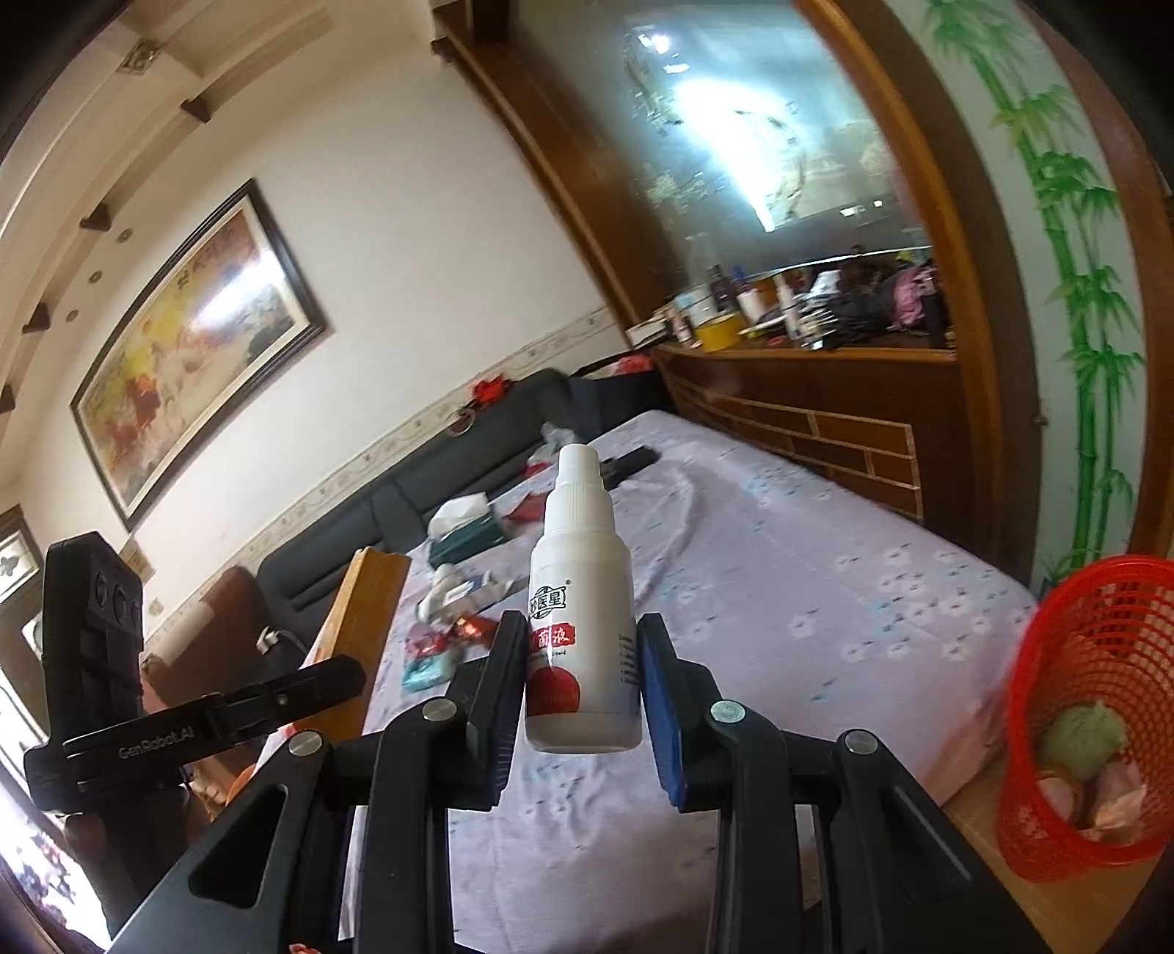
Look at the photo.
Query: Edge to edge, how wide is the white spray bottle located at x=580, y=674 (centimeters)? Number only.
Result: 2.8
Query: What distance separates the white spray bottle located at x=580, y=674 from the camera (centimeters)? Number only.
Result: 10.1
